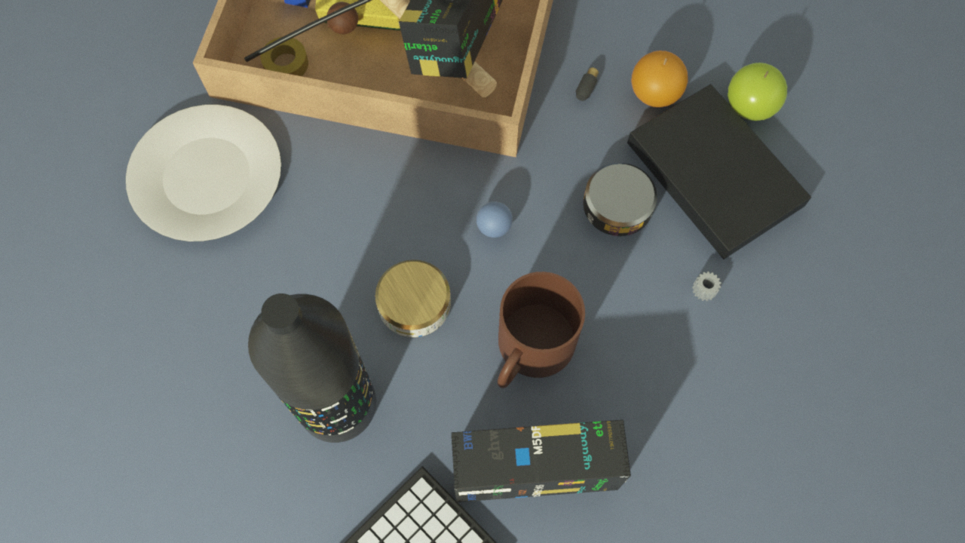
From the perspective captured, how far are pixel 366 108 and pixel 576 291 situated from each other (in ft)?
1.16

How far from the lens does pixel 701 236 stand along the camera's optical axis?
43.01 inches

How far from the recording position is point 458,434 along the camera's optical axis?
2.977 ft

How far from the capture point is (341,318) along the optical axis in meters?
0.80

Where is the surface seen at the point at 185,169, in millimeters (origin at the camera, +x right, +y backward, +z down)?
(-366, -1121, -126)

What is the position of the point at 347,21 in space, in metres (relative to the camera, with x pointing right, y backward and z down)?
(-0.167, -1.130, -0.311)

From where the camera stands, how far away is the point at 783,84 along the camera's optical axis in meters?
1.11

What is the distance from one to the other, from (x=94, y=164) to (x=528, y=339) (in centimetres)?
58.0

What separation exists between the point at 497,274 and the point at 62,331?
0.51m

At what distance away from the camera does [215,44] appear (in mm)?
1125

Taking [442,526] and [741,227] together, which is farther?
[741,227]

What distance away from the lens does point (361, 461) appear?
99.1cm

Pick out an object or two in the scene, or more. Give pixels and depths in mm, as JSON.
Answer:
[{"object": "box", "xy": [718, 170], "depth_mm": 1095}, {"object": "gear", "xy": [708, 281], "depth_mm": 1060}]

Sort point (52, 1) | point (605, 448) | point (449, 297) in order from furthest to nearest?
1. point (52, 1)
2. point (449, 297)
3. point (605, 448)

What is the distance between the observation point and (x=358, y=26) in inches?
47.05

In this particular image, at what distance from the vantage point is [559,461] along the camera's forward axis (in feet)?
2.94

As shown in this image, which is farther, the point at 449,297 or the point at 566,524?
the point at 449,297

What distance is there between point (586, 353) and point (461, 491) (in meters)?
0.23
